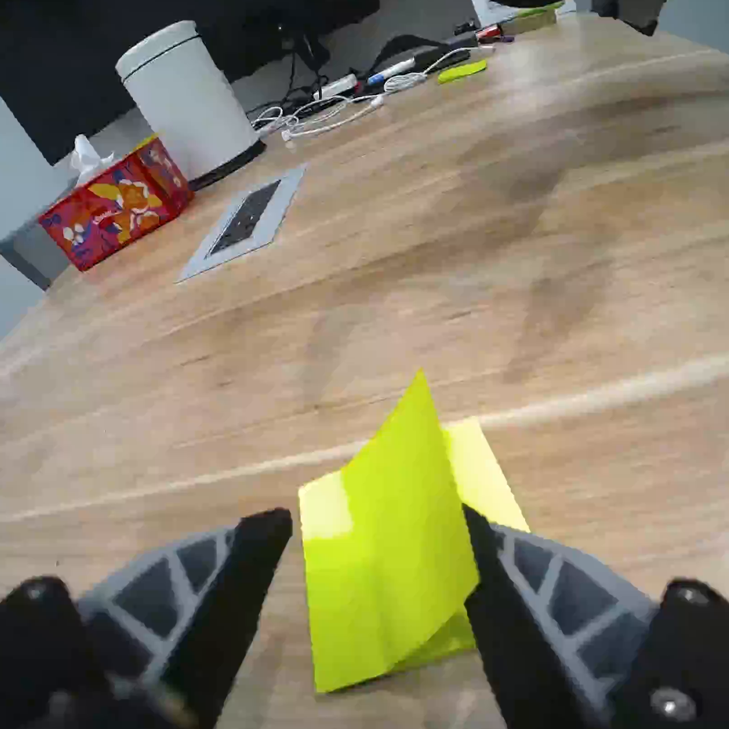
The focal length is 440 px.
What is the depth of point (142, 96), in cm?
69.6
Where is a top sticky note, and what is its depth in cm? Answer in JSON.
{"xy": [392, 537], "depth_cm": 13.9}
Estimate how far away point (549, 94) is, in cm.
41.4
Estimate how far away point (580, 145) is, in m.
0.306
